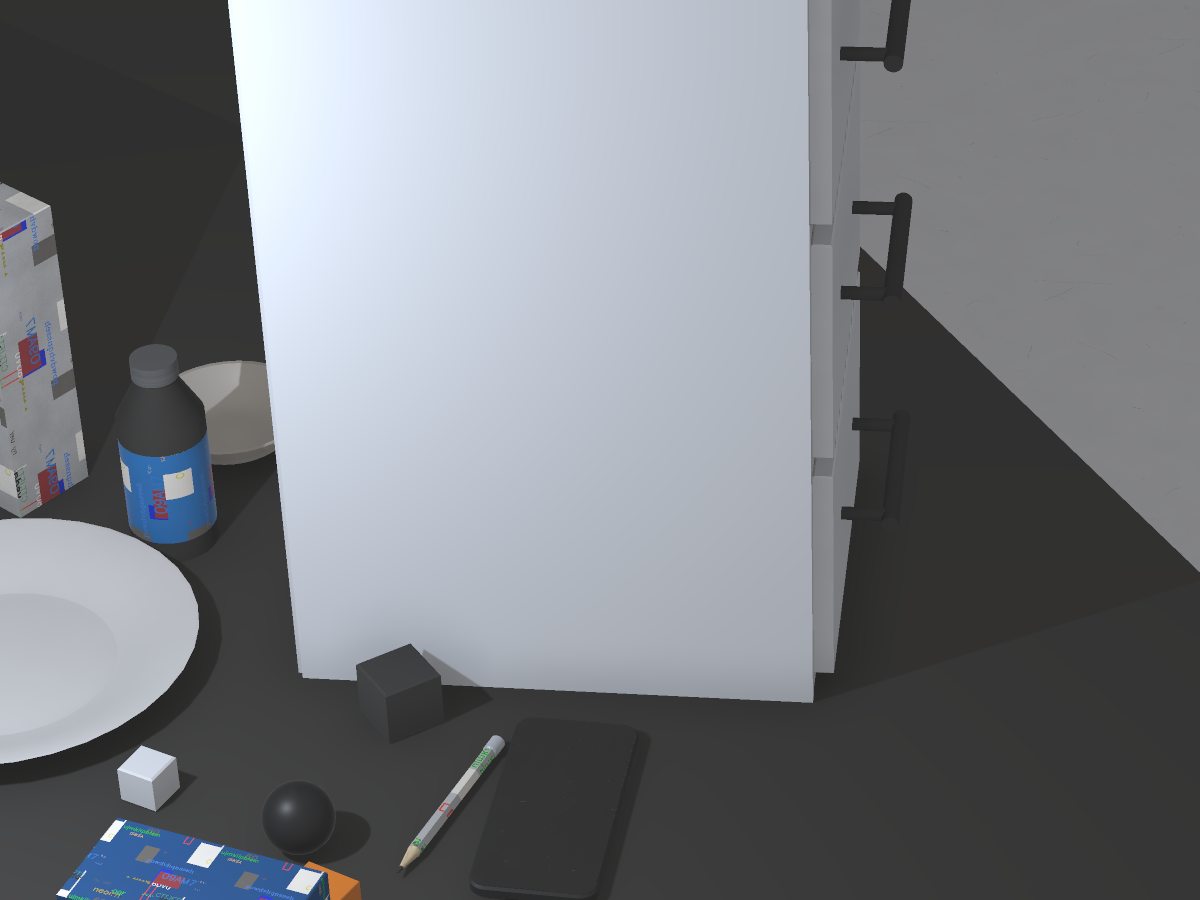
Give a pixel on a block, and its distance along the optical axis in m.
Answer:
(148, 778), 2.235 m

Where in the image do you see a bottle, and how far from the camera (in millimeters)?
(166, 458), 2402 millimeters

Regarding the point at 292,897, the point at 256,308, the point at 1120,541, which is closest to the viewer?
the point at 292,897

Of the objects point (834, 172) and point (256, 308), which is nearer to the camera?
point (834, 172)

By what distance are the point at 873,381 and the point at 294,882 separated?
680 mm

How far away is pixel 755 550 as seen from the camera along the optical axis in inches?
88.48

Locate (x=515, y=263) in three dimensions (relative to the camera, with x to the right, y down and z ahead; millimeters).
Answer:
(-47, -104, 2153)

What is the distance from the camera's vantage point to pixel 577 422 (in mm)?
2210

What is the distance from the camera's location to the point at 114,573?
2.417 meters

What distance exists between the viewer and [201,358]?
2640mm

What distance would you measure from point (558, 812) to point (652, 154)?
39.3cm

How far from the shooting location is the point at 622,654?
7.560 ft

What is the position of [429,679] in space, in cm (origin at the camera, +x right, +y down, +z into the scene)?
(-10.1, 13.6, 228.1)

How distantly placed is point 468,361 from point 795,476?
0.200 meters

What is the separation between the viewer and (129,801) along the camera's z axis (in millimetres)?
2254

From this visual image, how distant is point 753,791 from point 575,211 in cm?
36.5

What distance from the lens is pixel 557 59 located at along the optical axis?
2074 mm

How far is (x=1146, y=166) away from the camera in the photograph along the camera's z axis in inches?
155.99

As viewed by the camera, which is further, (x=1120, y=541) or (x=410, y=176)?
(x=1120, y=541)
